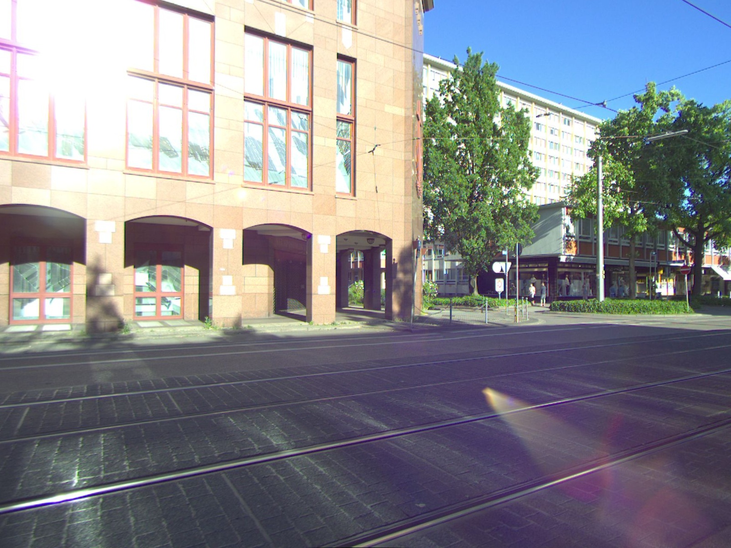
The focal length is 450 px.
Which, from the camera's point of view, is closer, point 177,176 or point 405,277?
point 177,176

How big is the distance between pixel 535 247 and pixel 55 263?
111ft

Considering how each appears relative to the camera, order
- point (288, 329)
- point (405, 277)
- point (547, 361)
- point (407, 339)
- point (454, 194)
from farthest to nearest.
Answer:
point (454, 194) → point (405, 277) → point (288, 329) → point (407, 339) → point (547, 361)

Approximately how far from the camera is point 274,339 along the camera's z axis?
1167 cm

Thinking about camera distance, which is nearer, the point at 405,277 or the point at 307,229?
the point at 307,229

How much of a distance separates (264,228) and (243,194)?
11.5ft

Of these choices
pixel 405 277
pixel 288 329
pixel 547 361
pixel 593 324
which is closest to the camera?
pixel 547 361

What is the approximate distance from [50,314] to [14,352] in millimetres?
6913

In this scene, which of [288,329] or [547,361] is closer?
[547,361]

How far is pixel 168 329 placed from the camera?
13569 millimetres

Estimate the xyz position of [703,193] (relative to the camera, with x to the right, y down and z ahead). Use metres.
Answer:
(26.22, -5.96, 35.19)

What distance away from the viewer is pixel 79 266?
52.0 ft

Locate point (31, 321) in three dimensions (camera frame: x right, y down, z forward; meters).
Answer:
(-10.07, 1.37, 13.44)

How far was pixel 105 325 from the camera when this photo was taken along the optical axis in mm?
13352

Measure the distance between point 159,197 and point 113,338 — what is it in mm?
4885

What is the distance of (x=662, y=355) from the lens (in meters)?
8.60

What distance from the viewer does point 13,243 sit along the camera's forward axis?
49.8ft

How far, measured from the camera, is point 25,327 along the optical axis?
12.4 m

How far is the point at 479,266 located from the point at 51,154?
32.4 m

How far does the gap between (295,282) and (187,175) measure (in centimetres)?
1016

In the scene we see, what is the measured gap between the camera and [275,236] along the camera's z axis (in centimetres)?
2041

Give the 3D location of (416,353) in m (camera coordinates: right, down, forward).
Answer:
(0.96, 1.43, 8.42)

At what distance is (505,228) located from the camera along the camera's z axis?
119ft
